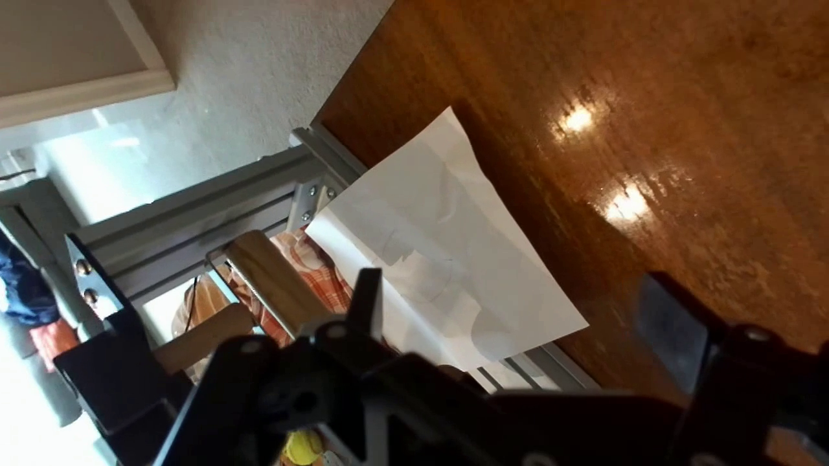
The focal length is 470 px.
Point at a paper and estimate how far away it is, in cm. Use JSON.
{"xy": [418, 222], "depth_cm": 45.1}
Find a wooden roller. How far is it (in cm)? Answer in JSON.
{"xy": [266, 270], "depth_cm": 41.1}
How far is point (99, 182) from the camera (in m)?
3.665
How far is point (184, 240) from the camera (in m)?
0.396
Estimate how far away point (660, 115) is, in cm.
31.4
